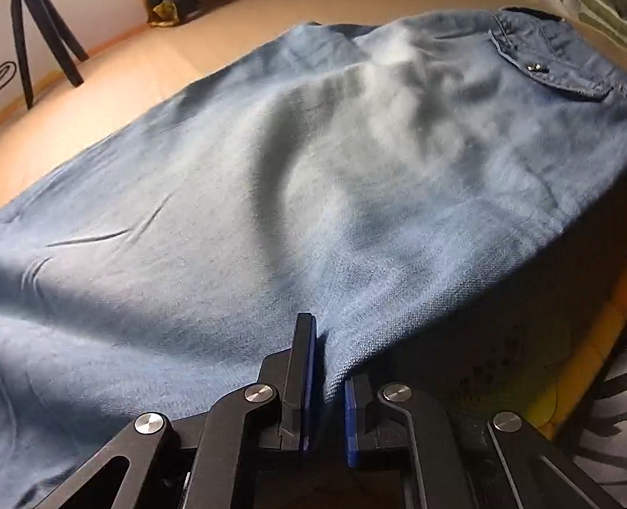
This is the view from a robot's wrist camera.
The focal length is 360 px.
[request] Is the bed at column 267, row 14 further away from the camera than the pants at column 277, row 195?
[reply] Yes
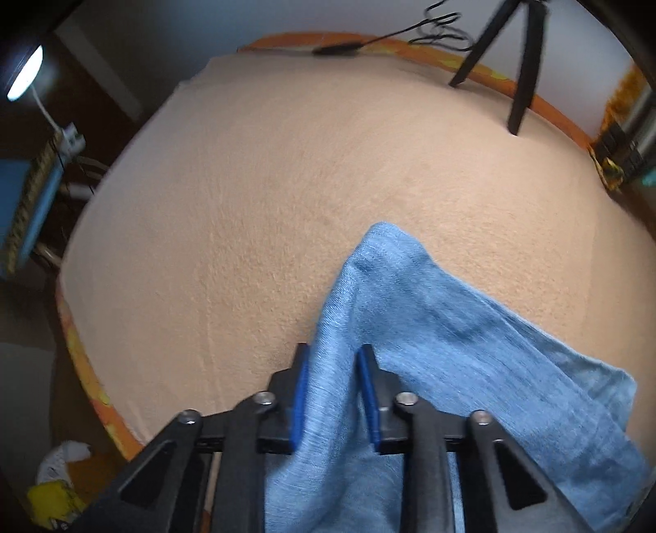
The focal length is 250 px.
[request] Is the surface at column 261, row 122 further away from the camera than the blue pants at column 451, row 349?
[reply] Yes
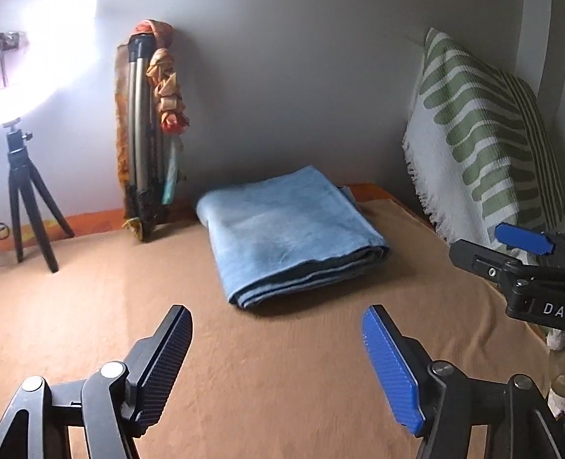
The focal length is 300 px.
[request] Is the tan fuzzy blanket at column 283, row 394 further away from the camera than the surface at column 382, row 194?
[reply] No
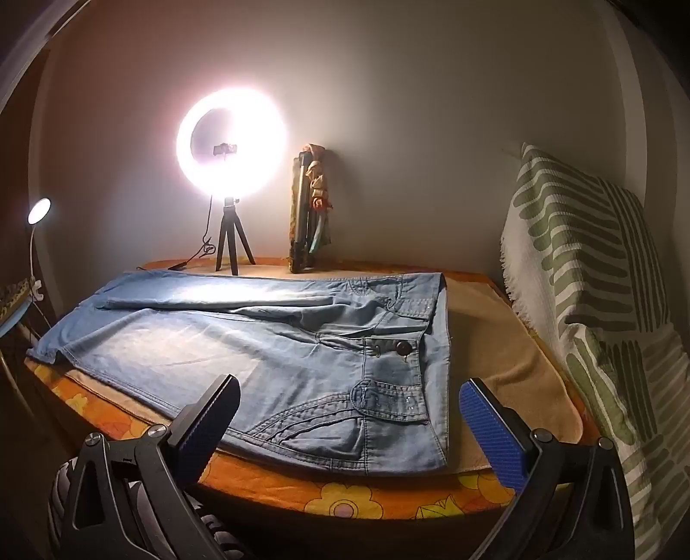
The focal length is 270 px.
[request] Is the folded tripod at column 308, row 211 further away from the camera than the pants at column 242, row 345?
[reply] Yes
